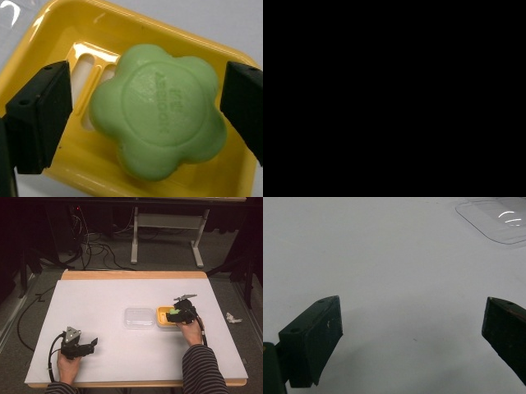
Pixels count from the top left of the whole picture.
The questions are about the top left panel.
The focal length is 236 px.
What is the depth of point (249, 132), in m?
0.080
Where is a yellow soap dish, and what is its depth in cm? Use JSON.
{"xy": [60, 19], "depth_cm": 13.6}
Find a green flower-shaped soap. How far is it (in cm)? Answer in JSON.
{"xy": [159, 117], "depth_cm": 10.1}
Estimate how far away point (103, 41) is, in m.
0.150
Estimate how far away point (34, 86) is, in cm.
7.6
